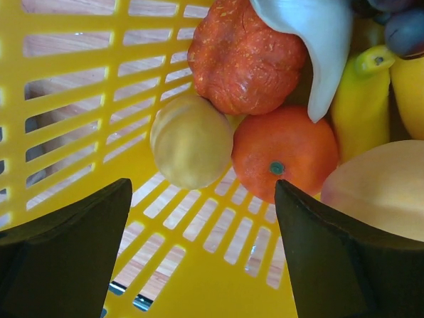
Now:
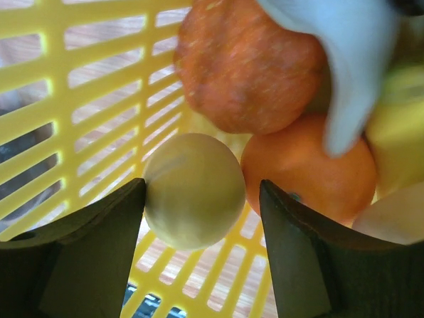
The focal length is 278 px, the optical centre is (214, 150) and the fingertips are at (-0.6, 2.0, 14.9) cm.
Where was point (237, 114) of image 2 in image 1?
[236, 95]
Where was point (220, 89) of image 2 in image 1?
[225, 76]
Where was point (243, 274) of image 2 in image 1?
[233, 229]
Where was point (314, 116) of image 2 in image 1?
[292, 105]
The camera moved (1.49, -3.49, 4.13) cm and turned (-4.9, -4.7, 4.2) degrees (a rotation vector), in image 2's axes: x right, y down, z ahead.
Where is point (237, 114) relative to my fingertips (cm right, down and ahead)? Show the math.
In image 1: (236, 95)
Lens distortion: small
Without the rotation = (236, 95) rotated by (4.9, 4.7, -4.2) degrees = (255, 67)
Disparity in y = 67 − 114 = -47 px
Pixels from centre = 67 − 150 = -83 px
Depth = (focal length × move down − pixels from centre × move ahead) ÷ disparity = (278 × (-3.49) − (-83) × 4.13) ÷ (-47) = (-970.22 − (-342.79)) ÷ (-47) = -627.43 ÷ (-47) = 13.3 cm
Right of the camera = (x − centre x) × depth ÷ focal length = (237 − 214) × 13.3 ÷ 278 = 1.1 cm
Down from the camera = (y − centre y) × depth ÷ focal length = (114 − 150) × 13.3 ÷ 278 = -1.7 cm
From the fingertips = (right, down, depth) − fingertips = (1.1, -1.7, 13.3) − (-0.6, 2.0, 14.9) = (1.7, -3.7, -1.6) cm
Between the fingers? no
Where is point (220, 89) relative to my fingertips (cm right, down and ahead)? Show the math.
In image 1: (225, 76)
Lens distortion: small
Without the rotation = (225, 76) rotated by (4.9, 4.7, -4.2) degrees = (242, 48)
Disparity in y = 48 − 89 = -41 px
Pixels from centre = 48 − 150 = -102 px
Depth = (focal length × move down − pixels from centre × move ahead) ÷ disparity = (278 × (-3.49) − (-102) × 4.13) ÷ (-41) = (-970.22 − (-421.26)) ÷ (-41) = -548.96 ÷ (-41) = 13.4 cm
Right of the camera = (x − centre x) × depth ÷ focal length = (220 − 214) × 13.4 ÷ 278 = 0.3 cm
Down from the camera = (y − centre y) × depth ÷ focal length = (89 − 150) × 13.4 ÷ 278 = -2.9 cm
From the fingertips = (right, down, depth) − fingertips = (0.3, -2.9, 13.4) − (-0.6, 2.0, 14.9) = (0.9, -4.9, -1.5) cm
Between the fingers? no
